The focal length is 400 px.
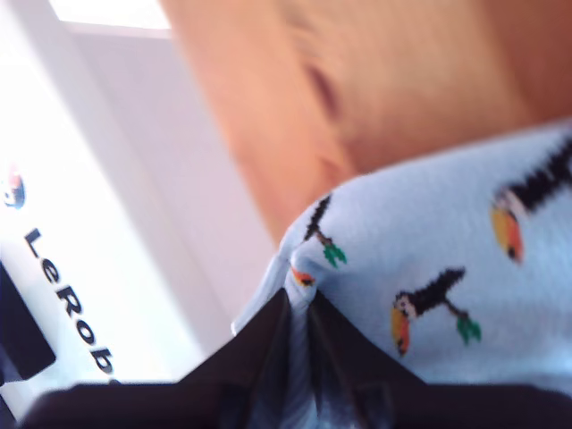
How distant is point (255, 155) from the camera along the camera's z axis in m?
0.133

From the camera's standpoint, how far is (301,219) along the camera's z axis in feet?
0.409

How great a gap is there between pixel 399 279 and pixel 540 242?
0.116ft

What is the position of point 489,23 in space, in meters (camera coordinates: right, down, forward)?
(0.041, -0.040, 0.085)

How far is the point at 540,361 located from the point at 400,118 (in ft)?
0.221

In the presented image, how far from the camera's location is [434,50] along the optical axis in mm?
93

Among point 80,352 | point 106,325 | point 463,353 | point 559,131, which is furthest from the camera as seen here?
point 80,352

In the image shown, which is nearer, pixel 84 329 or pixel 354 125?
pixel 354 125

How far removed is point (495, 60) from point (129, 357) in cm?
19.3

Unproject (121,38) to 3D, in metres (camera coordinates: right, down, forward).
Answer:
(-0.062, -0.065, 0.148)

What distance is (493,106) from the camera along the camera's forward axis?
0.090 m

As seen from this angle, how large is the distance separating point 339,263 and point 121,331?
0.126 metres

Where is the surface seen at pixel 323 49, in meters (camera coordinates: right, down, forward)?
(0.008, -0.044, 0.107)

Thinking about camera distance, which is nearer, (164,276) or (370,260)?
(370,260)

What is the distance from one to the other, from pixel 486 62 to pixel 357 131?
35mm

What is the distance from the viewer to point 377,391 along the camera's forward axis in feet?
0.193

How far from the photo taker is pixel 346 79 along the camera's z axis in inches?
4.19

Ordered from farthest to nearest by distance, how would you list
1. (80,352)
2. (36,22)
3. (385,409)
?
1. (80,352)
2. (36,22)
3. (385,409)

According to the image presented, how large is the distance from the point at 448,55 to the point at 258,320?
7.8 cm

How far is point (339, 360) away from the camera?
86mm

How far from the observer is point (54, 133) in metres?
0.170

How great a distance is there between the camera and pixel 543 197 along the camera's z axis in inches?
3.50
